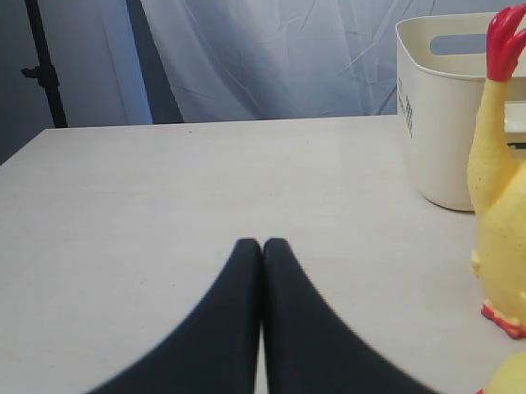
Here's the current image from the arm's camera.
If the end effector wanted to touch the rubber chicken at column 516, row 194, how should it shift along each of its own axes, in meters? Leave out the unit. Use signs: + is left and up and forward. -0.158, -0.057, 0.160
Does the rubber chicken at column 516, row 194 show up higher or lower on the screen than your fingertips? higher
